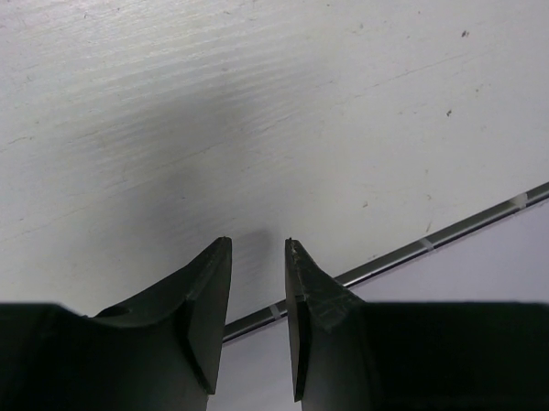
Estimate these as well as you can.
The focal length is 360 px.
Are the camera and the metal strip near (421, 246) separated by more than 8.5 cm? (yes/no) Yes
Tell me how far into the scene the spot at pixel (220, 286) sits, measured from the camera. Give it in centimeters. 11.8 cm
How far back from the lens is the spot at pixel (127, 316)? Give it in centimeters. 6.9 cm
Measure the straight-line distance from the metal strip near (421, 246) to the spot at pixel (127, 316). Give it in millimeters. 178 mm
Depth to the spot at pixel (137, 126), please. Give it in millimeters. 137 mm
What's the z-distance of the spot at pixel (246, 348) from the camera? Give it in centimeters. 19.4 cm
